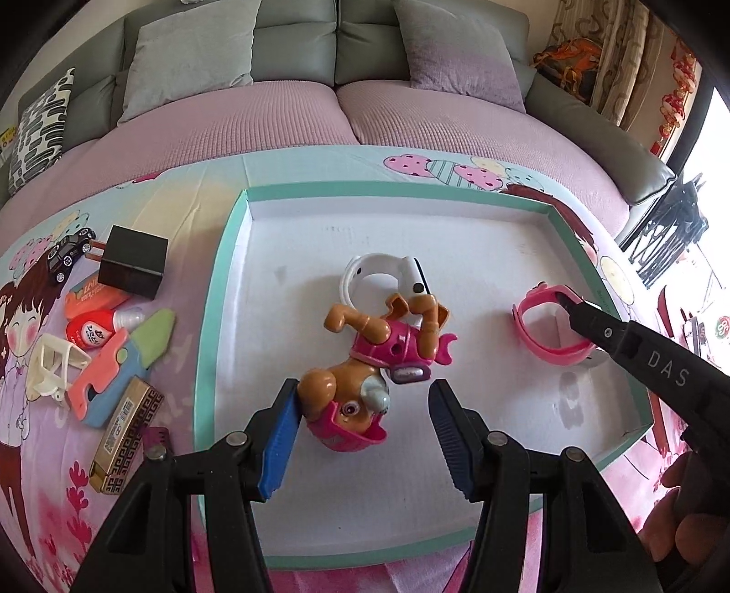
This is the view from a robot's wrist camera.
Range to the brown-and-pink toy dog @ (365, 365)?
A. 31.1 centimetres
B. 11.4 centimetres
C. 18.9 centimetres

B

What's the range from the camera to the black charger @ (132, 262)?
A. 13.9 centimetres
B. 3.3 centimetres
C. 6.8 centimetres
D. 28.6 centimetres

A

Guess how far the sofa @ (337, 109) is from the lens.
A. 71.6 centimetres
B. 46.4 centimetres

B

